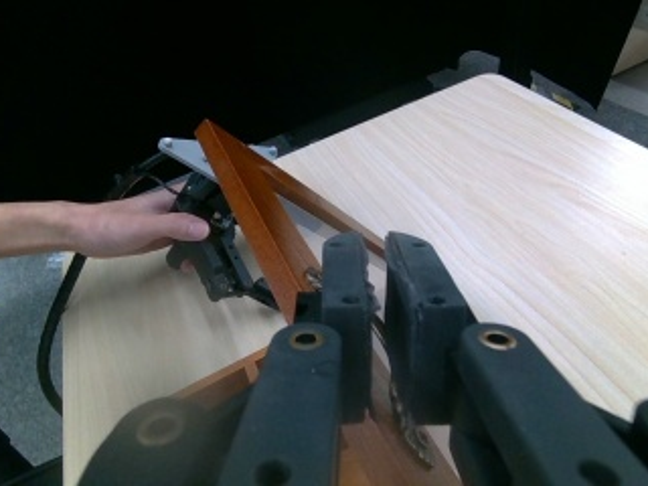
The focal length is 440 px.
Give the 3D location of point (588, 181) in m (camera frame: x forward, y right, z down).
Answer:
(0.433, 0.266, -0.062)

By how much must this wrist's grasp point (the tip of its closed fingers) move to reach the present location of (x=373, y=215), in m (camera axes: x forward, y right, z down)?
(0.345, 0.040, -0.035)

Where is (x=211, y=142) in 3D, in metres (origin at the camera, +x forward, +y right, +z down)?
(0.215, -0.054, -0.049)

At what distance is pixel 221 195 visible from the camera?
0.360m

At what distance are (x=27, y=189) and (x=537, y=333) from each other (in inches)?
36.53

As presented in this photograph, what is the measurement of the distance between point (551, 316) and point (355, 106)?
916 mm

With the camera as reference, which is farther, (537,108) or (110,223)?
(537,108)

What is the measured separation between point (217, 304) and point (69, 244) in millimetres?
134

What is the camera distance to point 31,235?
37.0cm

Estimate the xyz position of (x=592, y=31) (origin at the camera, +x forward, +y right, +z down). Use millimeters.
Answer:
(1078, 674, -532)

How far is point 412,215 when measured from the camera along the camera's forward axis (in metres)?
0.446

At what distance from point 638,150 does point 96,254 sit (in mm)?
536

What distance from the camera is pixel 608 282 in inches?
13.73

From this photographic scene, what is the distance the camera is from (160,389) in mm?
361

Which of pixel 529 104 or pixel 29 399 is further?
pixel 29 399

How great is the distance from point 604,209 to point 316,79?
778mm

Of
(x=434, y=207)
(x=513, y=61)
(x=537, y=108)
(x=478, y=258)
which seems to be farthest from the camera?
(x=513, y=61)

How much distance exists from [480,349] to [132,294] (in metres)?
0.434

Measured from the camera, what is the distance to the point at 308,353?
0.066 m

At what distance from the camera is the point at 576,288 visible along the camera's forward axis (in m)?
0.351

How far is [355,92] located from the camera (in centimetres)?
111.1

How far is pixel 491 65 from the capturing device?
1.687 meters

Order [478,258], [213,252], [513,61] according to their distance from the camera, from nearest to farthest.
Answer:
[213,252]
[478,258]
[513,61]

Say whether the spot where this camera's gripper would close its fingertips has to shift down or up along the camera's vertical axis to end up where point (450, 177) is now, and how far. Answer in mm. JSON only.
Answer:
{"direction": "up", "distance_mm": 78}

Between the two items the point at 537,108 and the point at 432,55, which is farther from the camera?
the point at 432,55

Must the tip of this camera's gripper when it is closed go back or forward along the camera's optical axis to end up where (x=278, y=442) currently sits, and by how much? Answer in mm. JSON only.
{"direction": "back", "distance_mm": 62}

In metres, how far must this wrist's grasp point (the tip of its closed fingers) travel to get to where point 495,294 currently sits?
0.285
